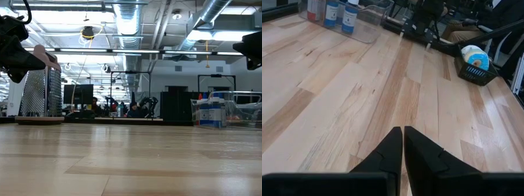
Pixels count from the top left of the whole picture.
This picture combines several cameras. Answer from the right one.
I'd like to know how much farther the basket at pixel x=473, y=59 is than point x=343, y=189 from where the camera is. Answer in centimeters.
52.7cm

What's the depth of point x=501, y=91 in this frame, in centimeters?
61.3cm

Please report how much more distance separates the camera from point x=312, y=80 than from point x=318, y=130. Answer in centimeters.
7.8cm

